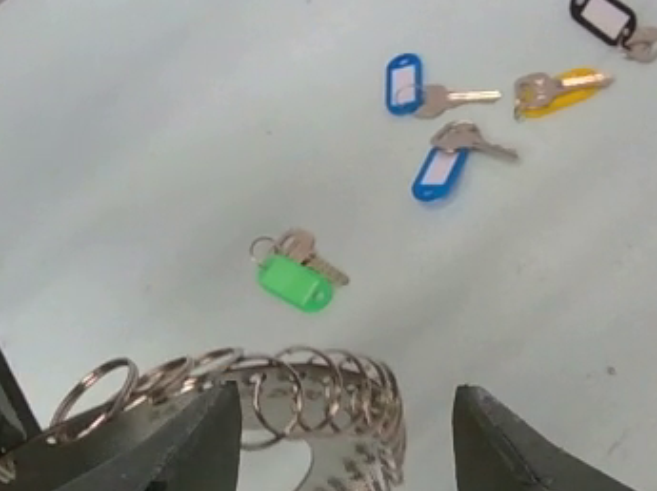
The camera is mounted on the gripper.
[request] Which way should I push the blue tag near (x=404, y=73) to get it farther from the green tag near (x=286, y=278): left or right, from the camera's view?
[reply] right
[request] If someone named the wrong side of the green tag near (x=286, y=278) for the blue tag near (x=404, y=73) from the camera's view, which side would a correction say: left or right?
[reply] right
